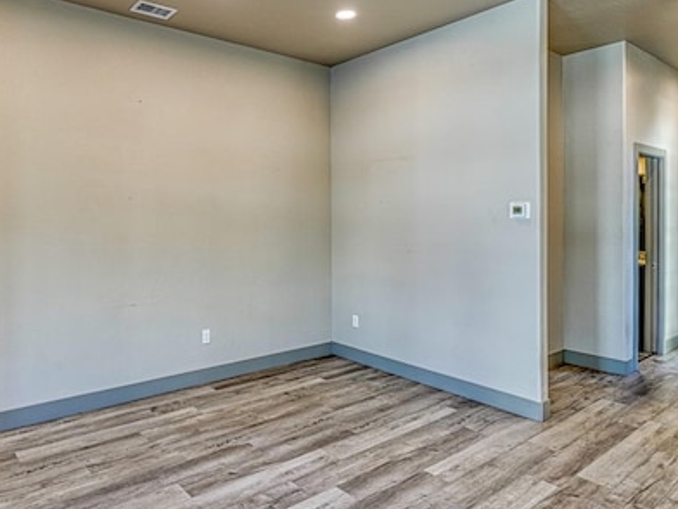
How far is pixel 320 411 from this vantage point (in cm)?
395

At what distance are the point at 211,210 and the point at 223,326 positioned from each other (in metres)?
1.09

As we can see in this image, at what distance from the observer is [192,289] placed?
4.34 meters

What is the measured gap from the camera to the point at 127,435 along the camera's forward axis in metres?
3.35

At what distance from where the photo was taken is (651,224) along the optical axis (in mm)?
5836

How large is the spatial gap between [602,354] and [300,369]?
118 inches

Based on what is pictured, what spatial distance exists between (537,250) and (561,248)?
1.84m

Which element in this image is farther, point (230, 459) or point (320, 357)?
point (320, 357)

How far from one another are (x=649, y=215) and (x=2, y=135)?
6.23m

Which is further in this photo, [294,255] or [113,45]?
[294,255]

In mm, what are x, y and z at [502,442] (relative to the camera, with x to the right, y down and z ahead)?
(1067, 1251, 3554)

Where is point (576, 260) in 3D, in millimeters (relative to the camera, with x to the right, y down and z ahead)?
(2391, 53, 5475)

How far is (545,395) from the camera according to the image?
397cm

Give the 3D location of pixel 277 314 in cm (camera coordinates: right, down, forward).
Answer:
(-64, 60, 506)

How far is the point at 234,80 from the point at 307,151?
3.58 feet

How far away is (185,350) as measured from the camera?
4.32 metres

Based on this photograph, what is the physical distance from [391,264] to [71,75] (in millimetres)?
3204

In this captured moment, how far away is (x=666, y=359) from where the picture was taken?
5.80 meters

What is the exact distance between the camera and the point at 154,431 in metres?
3.43

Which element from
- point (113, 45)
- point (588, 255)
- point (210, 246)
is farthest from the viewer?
point (588, 255)

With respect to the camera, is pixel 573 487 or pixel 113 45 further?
pixel 113 45

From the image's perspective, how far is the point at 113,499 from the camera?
2.60m

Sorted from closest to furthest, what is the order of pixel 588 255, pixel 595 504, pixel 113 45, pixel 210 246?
pixel 595 504, pixel 113 45, pixel 210 246, pixel 588 255
